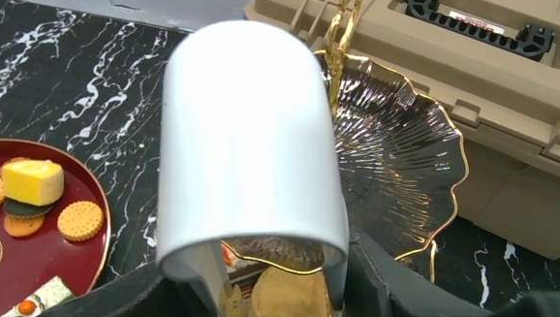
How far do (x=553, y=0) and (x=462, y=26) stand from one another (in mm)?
130

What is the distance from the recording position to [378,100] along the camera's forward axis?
0.250m

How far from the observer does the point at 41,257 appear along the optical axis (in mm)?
454

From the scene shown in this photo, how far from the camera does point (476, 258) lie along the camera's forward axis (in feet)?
1.585

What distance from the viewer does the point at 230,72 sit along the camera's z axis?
10.5cm

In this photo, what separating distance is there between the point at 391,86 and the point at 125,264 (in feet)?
1.147

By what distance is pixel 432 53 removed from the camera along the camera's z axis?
0.381 m

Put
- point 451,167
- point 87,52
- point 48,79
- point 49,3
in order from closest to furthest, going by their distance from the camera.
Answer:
point 451,167, point 48,79, point 87,52, point 49,3

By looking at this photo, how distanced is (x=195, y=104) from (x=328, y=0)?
1.139ft

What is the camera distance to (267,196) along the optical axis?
0.089 metres

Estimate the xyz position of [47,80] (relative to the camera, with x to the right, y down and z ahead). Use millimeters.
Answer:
(-340, -113, 637)

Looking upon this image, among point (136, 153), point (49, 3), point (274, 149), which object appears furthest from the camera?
point (49, 3)

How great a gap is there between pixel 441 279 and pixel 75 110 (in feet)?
1.737

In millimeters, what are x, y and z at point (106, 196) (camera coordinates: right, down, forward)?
(-209, 46, 512)

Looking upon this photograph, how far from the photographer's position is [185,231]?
0.087m

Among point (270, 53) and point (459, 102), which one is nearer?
point (270, 53)

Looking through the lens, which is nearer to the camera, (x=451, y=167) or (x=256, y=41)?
(x=256, y=41)

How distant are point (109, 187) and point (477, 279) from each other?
0.451 metres

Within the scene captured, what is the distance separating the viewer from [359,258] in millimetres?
107

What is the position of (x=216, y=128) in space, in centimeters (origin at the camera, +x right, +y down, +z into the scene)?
(-1.4, -0.7, 9.6)

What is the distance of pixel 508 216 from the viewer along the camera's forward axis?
464 mm

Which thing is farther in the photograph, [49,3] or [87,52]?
[49,3]

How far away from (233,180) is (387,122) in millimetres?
172
